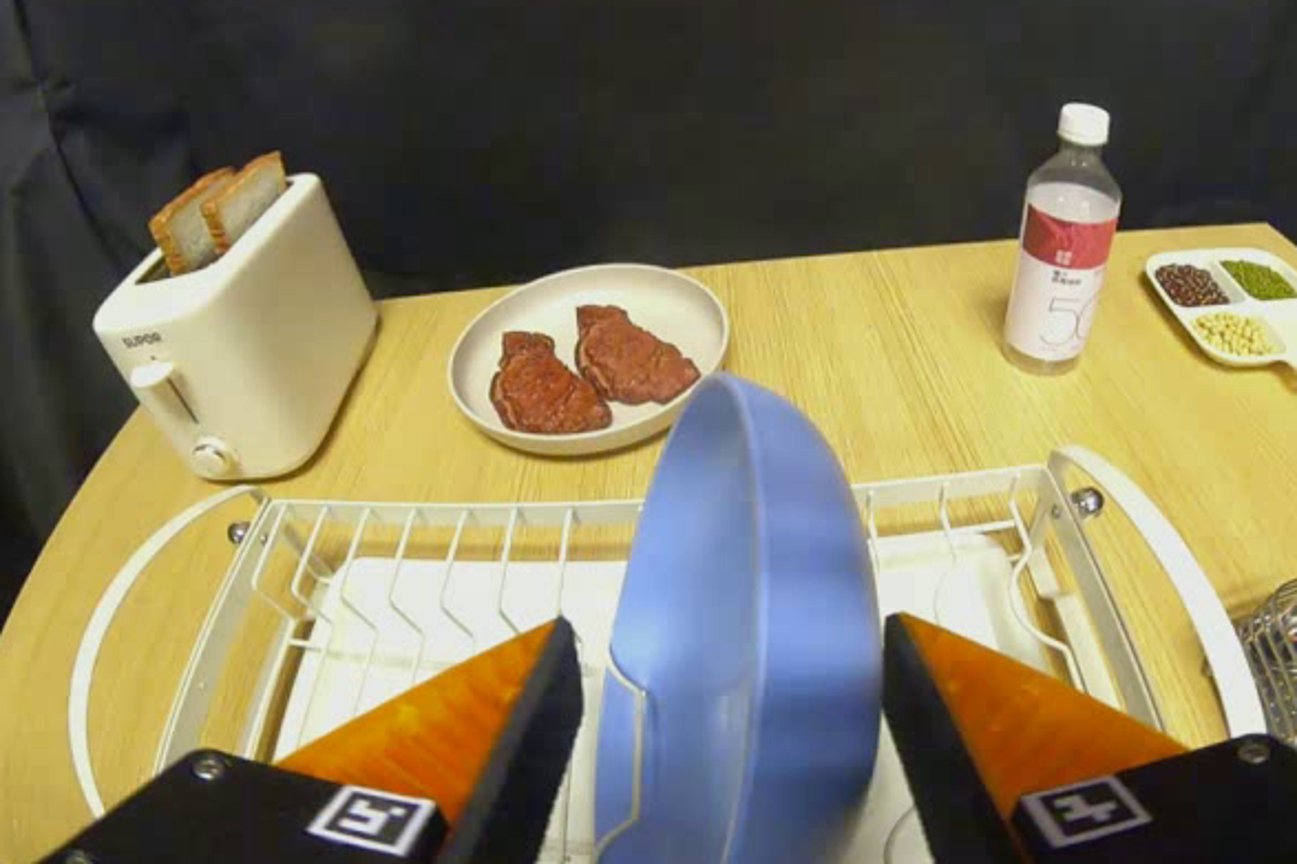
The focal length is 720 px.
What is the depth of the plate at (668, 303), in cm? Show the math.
Real span ≈ 19.6 cm
Opposite edges: (454, 394), (728, 325)
Span in the image = √((728 - 454)² + (394 - 325)²) = 283 px
Depth = focal length · real span / span in the image = 720 · 19.6 / 283 = 49.9 cm
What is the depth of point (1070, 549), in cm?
26.8
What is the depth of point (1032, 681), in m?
0.11
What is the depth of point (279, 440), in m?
0.40
